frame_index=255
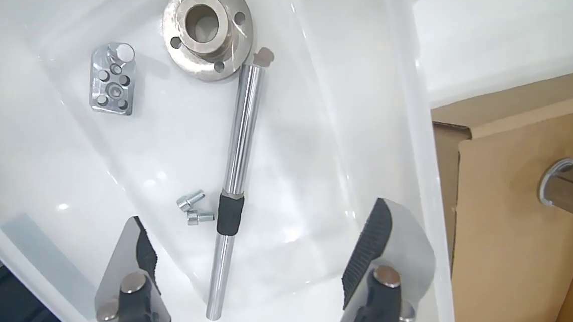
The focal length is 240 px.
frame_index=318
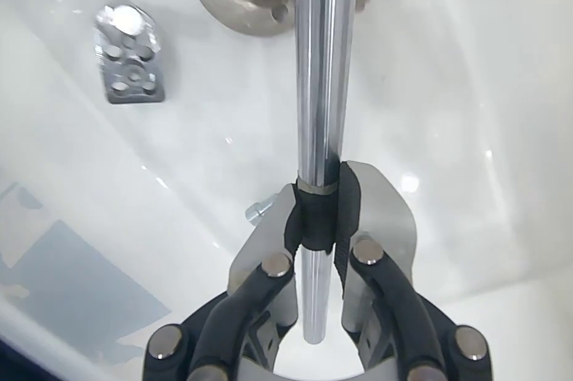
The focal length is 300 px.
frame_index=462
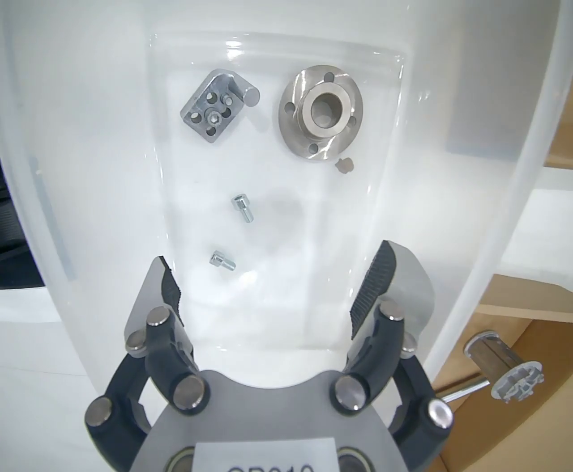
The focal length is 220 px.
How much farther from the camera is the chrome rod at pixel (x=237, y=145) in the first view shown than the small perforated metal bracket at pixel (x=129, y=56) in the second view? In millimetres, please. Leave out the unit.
48
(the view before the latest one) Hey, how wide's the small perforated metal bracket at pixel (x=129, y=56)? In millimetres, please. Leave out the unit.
27
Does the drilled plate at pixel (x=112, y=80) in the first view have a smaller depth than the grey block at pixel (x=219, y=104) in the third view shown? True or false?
False.
